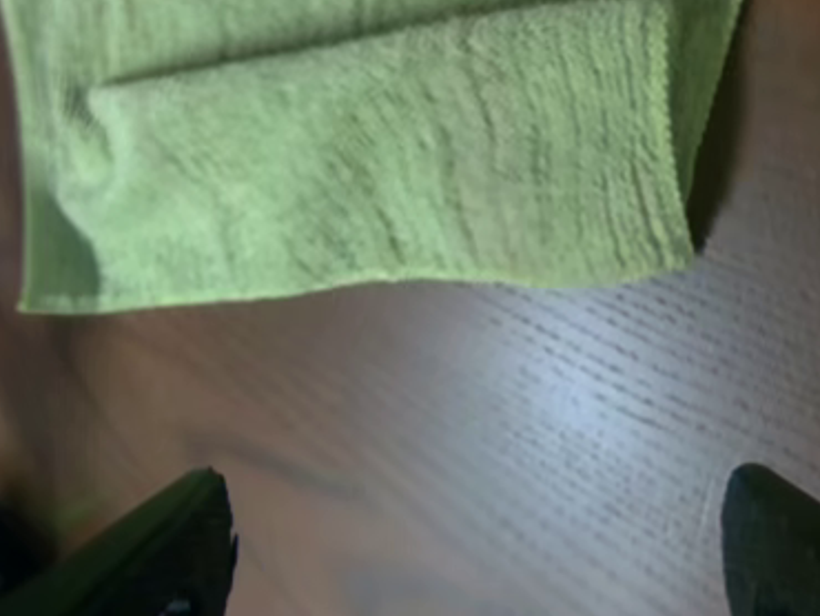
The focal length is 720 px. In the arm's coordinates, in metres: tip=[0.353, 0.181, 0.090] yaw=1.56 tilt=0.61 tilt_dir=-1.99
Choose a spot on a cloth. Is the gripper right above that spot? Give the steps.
Cloth: at (369, 60)
Spot straight below the gripper: (694, 331)
Offset right in the picture ≈ -0.084 m
Offset up in the picture ≈ 0.067 m
Picture right, in the arm's axes = (cos(yaw), sin(yaw)) = (cos(1.56), sin(1.56)) = (0.011, 1.000)
Picture up, in the arm's axes = (-sin(yaw), cos(yaw)) = (-1.000, 0.011)
Move = offset right · picture right + offset up · picture up = -0.084 · (0.011, 1.000) + 0.067 · (-1.000, 0.011) = (-0.068, -0.083) m
New position = tip + move = (0.353, 0.181) + (-0.068, -0.083) = (0.285, 0.098) m
Length of the move = √((-0.068)² + (-0.083)²) = 0.107 m
Lined up (within 0.02 m)? 0.107 ≥ 0.02, so no
